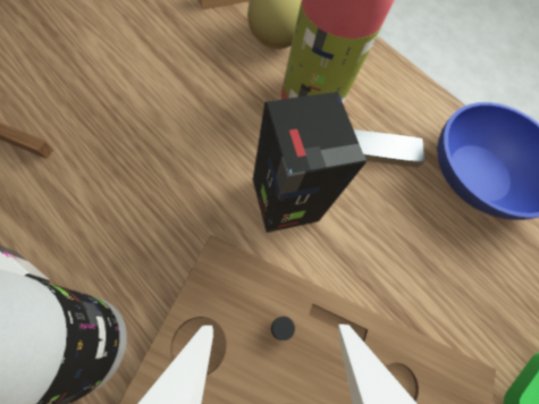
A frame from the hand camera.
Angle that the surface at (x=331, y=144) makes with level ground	0°
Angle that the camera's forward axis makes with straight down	23°
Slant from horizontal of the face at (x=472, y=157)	0°
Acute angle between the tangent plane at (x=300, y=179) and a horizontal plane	90°
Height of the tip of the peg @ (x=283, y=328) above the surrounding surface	0.010m
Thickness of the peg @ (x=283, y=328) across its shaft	0.014m
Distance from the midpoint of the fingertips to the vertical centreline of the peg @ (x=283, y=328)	0.017m
